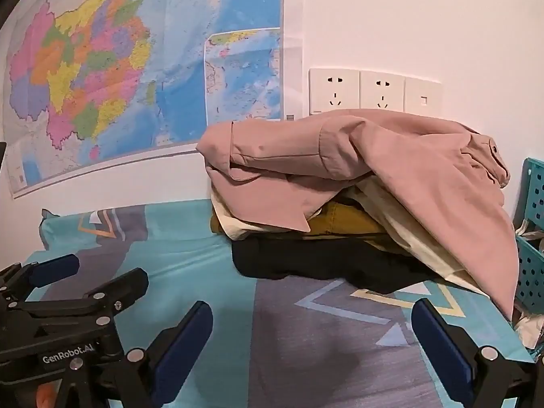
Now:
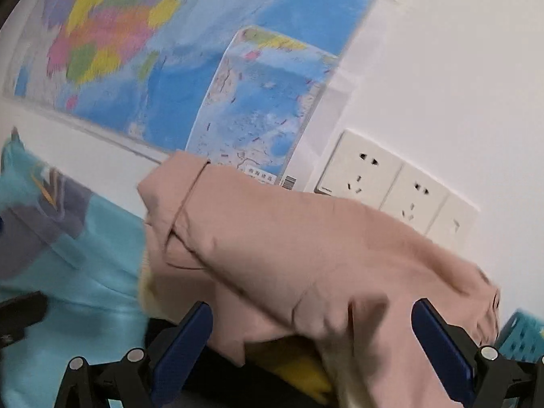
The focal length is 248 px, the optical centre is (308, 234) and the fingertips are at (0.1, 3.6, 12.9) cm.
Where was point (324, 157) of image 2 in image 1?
[305, 92]
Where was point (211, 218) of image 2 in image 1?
[253, 139]
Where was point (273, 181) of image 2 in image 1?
[279, 121]
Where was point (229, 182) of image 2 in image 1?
[253, 125]
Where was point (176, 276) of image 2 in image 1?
[243, 190]
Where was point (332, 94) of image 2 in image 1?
[290, 51]
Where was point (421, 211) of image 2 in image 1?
[391, 98]
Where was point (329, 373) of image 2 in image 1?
[371, 215]
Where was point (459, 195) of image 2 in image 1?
[415, 77]
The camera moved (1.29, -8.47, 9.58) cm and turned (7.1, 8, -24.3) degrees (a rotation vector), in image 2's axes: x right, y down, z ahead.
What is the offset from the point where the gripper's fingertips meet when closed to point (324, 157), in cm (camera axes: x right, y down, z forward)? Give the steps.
Match in image 1: (305, 92)
Lens distortion: too large to triangulate
Estimated depth ≈ 27.1 cm
Right of the camera ≈ 1.8 cm
Down from the camera ≈ -8.8 cm
Offset = (right, down, depth) − fingertips = (1.8, -8.8, 27.1) − (0.1, 3.6, 12.9) = (1.7, -12.4, 14.2) cm
Between the fingers? no
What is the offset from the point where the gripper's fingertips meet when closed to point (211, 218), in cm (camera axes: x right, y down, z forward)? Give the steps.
Match in image 1: (253, 139)
Lens distortion: too large to triangulate
Estimated depth ≈ 16.0 cm
Right of the camera ≈ -6.7 cm
Down from the camera ≈ -1.1 cm
Offset = (right, down, depth) − fingertips = (-6.7, -1.1, 16.0) − (0.1, 3.6, 12.9) = (-6.8, -4.7, 3.1) cm
Between the fingers? no
